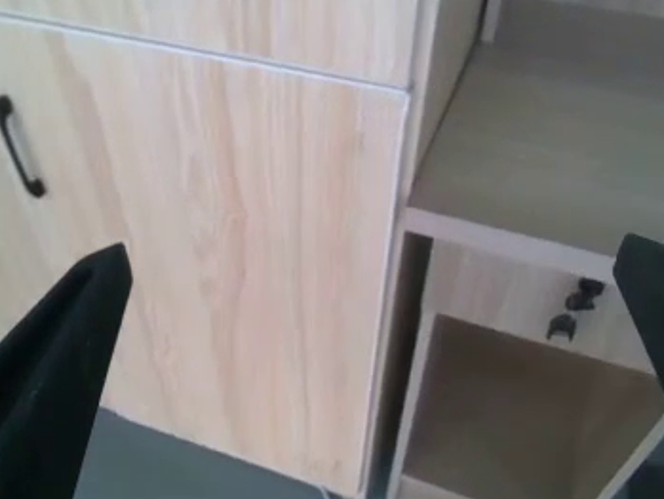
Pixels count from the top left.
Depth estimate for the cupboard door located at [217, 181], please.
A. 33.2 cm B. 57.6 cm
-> B.
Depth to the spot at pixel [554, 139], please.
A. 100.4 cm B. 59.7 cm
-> B.
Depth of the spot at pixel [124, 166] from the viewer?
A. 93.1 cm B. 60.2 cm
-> B.
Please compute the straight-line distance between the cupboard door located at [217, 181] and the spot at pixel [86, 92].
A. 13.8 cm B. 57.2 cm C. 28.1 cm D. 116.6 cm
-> A.
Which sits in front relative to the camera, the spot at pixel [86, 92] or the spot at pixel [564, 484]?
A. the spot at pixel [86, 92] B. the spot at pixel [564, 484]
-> A.
